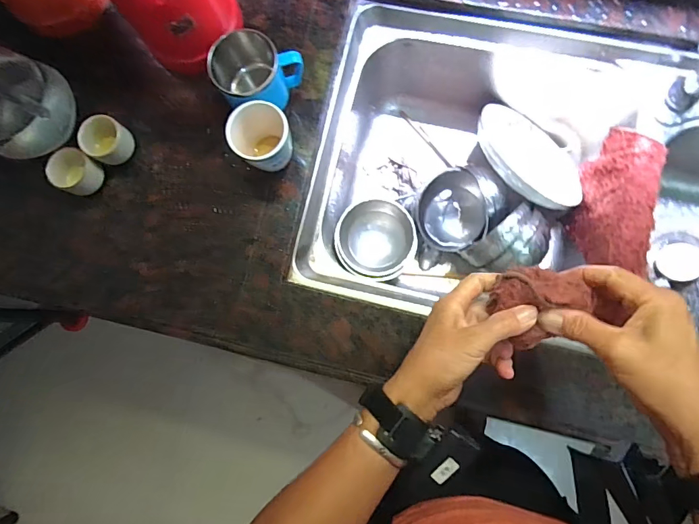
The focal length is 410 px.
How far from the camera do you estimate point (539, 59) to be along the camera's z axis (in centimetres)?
66.5

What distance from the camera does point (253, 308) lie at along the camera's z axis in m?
0.519

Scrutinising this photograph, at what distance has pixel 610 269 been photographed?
13.41 inches

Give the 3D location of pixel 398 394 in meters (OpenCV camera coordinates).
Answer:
(0.041, 0.112, 0.347)

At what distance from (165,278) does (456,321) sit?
0.391m

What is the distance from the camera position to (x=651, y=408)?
0.948ft

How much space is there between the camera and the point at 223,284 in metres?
0.532

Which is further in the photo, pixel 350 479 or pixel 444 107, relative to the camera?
pixel 444 107

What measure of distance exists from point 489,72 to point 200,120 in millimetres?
458

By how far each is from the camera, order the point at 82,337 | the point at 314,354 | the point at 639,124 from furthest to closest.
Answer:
the point at 82,337, the point at 639,124, the point at 314,354

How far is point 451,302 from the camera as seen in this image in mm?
382

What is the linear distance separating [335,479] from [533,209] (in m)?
0.477

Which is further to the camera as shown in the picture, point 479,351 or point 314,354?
point 314,354

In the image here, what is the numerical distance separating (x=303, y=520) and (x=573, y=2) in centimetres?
67.0

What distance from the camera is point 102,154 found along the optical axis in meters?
0.526

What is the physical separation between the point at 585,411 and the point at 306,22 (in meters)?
0.612

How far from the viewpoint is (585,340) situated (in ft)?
1.054

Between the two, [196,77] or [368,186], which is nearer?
[196,77]

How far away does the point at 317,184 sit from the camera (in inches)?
22.18

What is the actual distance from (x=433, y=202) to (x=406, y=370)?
402 mm

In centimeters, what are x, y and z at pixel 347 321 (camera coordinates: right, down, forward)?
(-0.3, 7.3, 50.8)

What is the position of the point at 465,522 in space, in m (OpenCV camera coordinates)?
(0.102, 0.230, 0.361)

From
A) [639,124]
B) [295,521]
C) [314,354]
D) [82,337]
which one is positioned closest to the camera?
[295,521]
